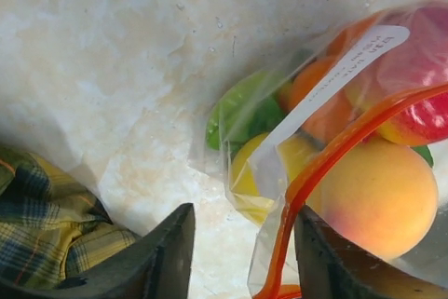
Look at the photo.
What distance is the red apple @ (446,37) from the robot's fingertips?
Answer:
13.1 centimeters
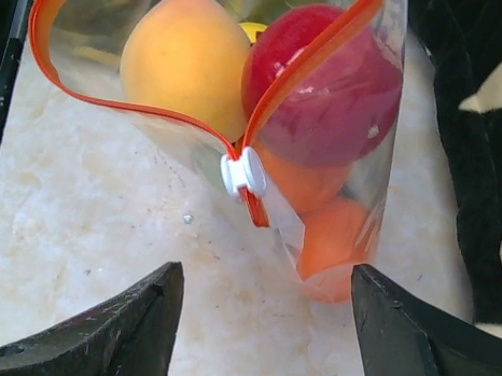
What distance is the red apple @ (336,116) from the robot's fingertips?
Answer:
6.8 centimeters
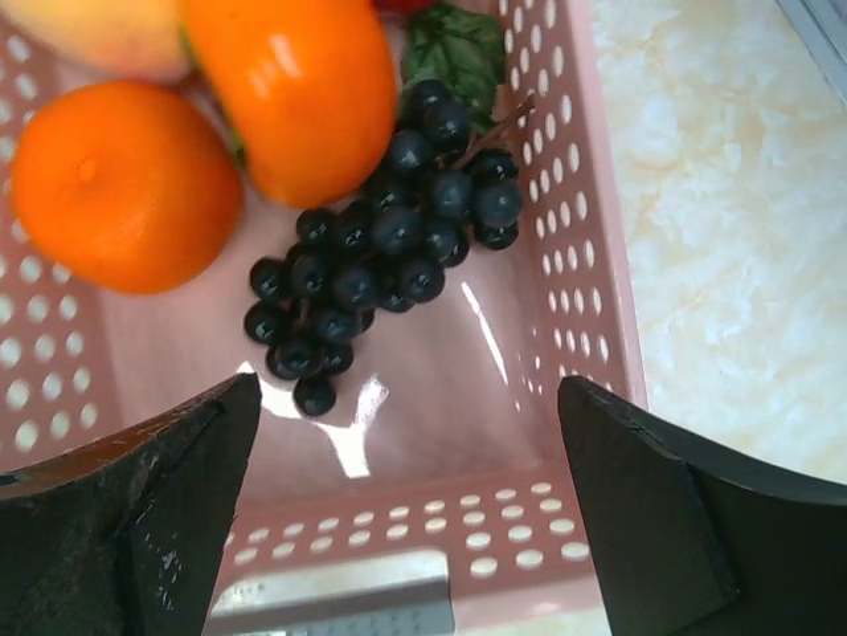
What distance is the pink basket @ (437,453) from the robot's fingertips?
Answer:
8.9 centimeters
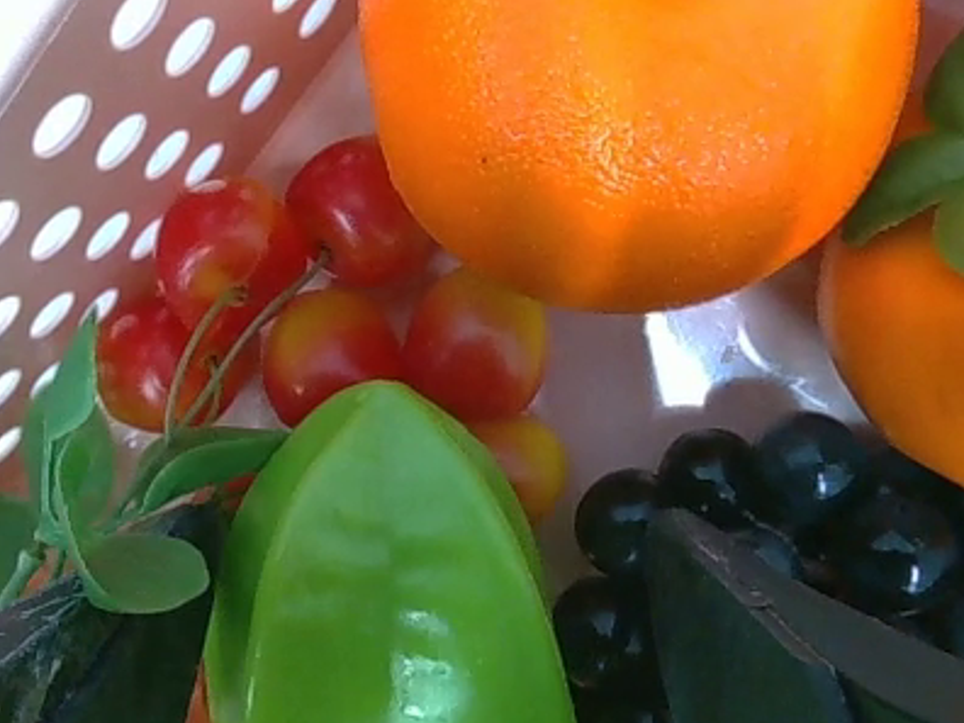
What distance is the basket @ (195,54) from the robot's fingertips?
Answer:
7.5 centimeters
